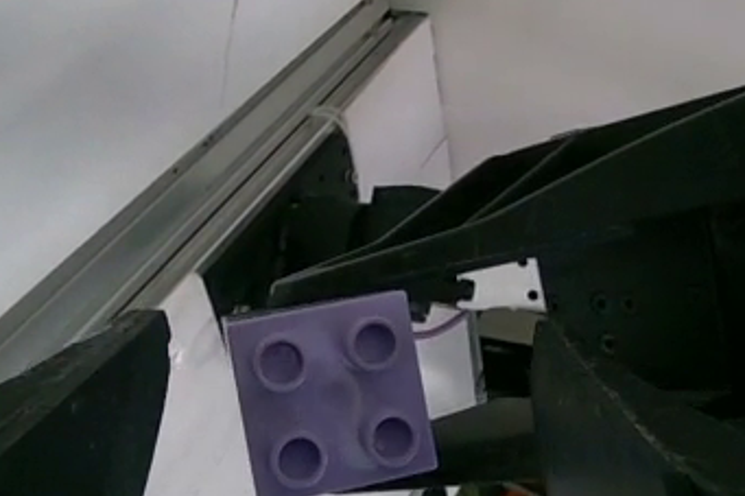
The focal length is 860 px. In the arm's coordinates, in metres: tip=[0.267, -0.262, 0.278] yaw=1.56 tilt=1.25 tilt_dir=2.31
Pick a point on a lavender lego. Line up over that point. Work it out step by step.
Lavender lego: pixel (326, 372)
Spot straight below the gripper: left of the picture
Error right in the picture ≈ 0.005 m
Error up in the picture ≈ -0.010 m
Picture right, in the arm's axes = (cos(yaw), sin(yaw)) = (cos(1.56), sin(1.56)) = (0.011, 1.000)
Picture up, in the arm's axes = (-sin(yaw), cos(yaw)) = (-1.000, 0.011)
Move = error right × picture right + error up × picture up = 0.005 × (0.011, 1.000) + (-0.010) × (-1.000, 0.011) = (0.010, 0.005) m
Goal = tip + move = (0.267, -0.262) + (0.010, 0.005) = (0.277, -0.257) m
Distance to move = √(0.010² + 0.005²) = 0.011 m
Already lined up (within 0.02 m)? 0.011 < 0.02, so yes
